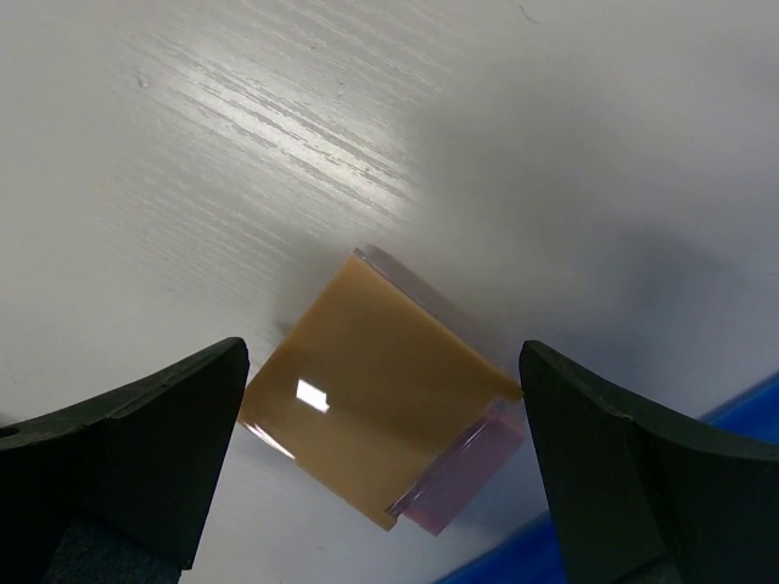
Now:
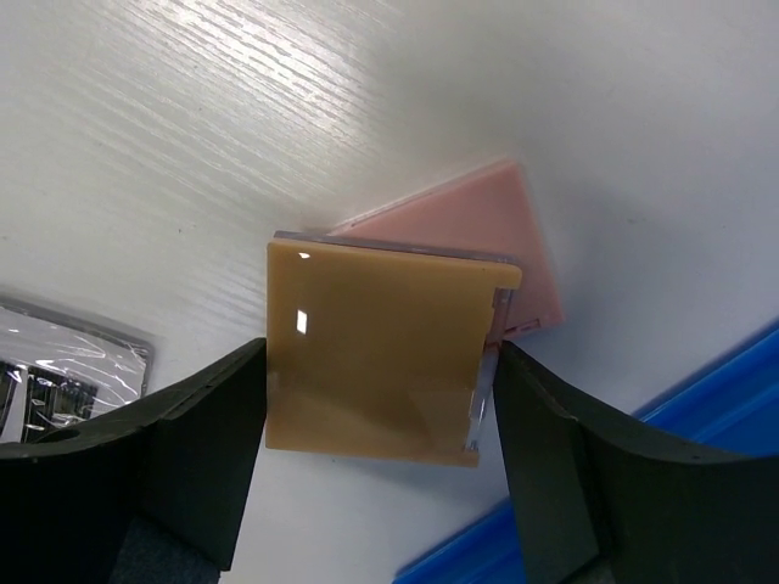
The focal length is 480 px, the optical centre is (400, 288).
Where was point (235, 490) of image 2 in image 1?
on the gripper
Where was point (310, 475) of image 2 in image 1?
out of view
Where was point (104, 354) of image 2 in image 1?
hidden
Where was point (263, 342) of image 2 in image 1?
on the gripper
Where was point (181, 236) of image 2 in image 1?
hidden
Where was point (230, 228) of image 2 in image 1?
hidden
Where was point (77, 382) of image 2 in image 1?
hidden
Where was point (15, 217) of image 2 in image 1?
[22, 365]
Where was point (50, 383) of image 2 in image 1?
hidden
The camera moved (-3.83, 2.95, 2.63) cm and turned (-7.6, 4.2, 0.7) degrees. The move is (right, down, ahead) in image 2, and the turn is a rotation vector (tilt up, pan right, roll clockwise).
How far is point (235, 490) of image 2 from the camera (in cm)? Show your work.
Match in image 1: it moves with the camera, so can't triangulate
Estimated depth ~ 11.6 cm
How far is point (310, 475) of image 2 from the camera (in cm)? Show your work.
Match in image 1: out of view, so can't triangulate
Estimated depth ~ 17.9 cm
